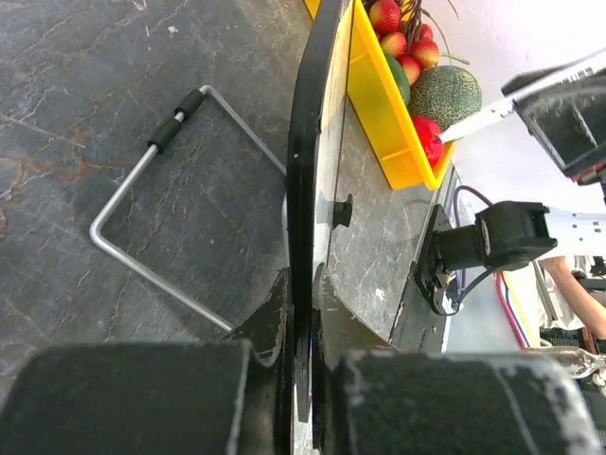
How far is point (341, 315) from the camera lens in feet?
0.322

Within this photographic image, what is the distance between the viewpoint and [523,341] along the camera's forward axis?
89.9 centimetres

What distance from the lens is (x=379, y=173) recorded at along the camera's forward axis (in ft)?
1.608

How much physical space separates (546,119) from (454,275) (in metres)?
0.403

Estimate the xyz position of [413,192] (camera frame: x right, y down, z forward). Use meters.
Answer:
(0.161, -0.055, 0.573)

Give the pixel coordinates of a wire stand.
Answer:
[177, 118]

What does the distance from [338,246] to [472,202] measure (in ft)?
1.911

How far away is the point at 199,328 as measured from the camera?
226 millimetres

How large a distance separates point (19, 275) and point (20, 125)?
7.2cm

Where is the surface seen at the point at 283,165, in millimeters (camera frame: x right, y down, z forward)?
(-23, -56, 332)

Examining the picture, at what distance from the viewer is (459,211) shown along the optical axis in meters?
0.749

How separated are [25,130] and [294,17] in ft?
1.055

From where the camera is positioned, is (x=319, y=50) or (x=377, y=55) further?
(x=377, y=55)

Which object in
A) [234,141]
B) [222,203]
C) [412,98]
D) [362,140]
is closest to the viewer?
[222,203]

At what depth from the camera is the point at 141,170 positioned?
0.724 ft

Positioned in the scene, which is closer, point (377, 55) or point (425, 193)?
point (377, 55)

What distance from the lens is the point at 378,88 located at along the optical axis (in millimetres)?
438

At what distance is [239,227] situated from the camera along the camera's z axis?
0.891ft
